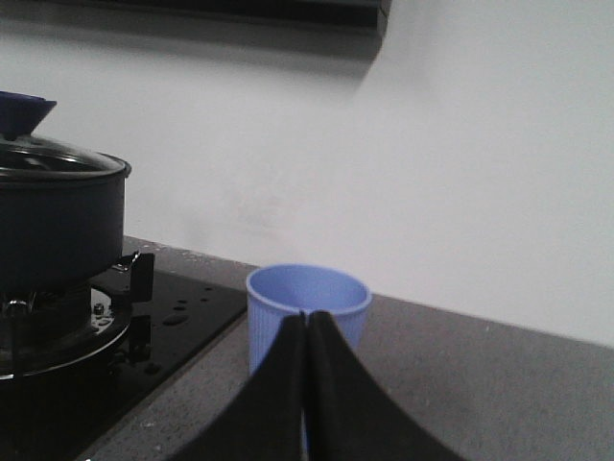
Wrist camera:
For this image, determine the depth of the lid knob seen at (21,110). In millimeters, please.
Around 357 millimeters.

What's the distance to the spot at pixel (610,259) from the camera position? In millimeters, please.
About 505 millimeters from the camera.

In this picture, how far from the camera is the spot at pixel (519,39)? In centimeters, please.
Estimated at 48.6 centimeters.

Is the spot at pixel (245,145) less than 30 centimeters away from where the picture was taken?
no

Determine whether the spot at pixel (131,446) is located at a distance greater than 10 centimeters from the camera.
yes

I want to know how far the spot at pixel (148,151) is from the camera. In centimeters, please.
Estimated at 64.7 centimeters.

